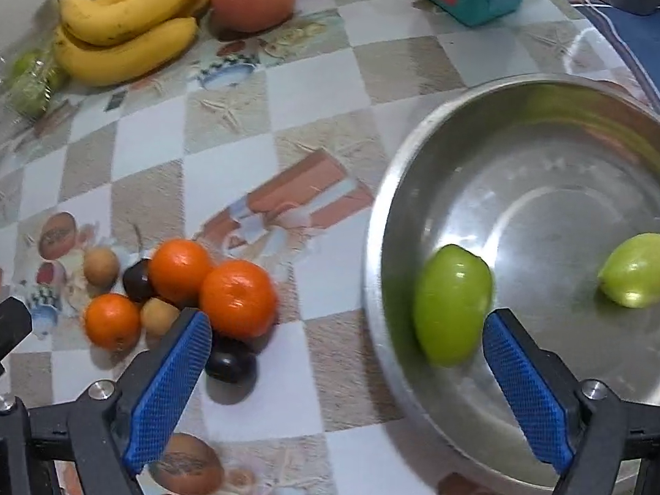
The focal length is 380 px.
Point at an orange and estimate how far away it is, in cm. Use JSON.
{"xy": [239, 299], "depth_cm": 17.0}
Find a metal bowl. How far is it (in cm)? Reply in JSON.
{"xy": [534, 172], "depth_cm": 20.7}
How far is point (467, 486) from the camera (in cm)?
14.5
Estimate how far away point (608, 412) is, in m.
0.058
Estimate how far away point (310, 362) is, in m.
0.184
